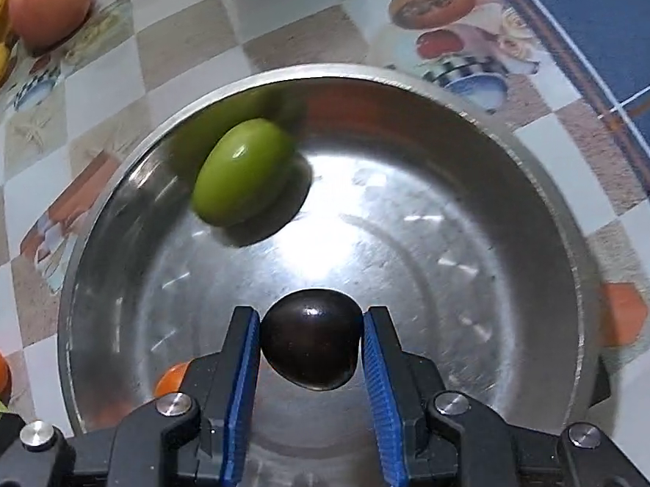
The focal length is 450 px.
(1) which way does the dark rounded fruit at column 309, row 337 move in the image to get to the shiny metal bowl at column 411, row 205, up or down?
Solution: up
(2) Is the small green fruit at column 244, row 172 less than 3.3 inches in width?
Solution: yes
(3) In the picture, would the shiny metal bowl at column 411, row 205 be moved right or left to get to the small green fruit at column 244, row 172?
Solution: left
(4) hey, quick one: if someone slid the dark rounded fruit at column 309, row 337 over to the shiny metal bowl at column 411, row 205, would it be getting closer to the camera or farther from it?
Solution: farther
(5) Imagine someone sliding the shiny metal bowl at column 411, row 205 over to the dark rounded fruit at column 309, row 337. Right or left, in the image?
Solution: left
